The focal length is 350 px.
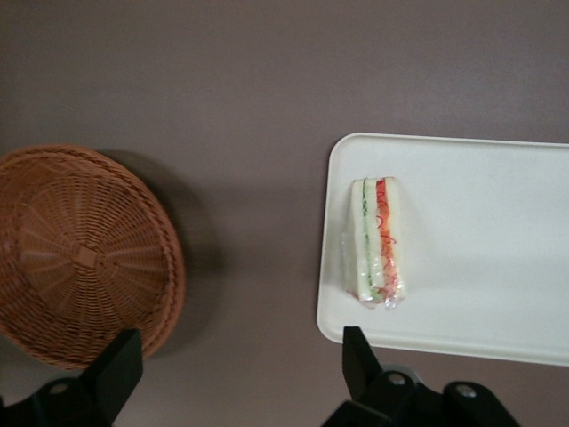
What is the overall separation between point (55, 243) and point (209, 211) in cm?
21.5

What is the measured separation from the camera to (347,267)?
42.6cm

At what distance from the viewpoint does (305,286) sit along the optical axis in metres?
0.453

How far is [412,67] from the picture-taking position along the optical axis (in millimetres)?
384

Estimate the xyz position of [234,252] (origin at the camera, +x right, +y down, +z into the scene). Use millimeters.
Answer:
(-69, 45, 453)

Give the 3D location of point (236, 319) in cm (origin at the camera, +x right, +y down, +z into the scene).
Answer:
(-6.9, 14.0, 47.4)

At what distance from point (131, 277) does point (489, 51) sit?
508 millimetres

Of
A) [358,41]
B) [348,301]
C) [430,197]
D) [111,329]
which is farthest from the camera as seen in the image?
[111,329]

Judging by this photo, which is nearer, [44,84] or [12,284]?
[44,84]

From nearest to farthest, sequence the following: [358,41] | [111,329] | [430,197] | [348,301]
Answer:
[358,41] < [430,197] < [348,301] < [111,329]

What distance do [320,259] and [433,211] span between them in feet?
0.489

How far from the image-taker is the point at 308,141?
1.356ft

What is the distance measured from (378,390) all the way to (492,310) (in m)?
0.408

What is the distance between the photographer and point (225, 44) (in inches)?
15.74

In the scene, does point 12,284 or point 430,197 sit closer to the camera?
point 430,197

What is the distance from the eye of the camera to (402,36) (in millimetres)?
378

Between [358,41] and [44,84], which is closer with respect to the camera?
[358,41]

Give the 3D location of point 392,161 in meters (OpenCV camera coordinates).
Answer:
(0.124, -0.067, 0.405)

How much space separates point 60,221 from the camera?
0.451 m

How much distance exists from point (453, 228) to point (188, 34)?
390 mm

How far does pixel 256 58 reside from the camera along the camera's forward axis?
0.400 m

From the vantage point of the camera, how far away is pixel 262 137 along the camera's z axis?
1.372ft

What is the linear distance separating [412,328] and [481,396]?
14.97 inches
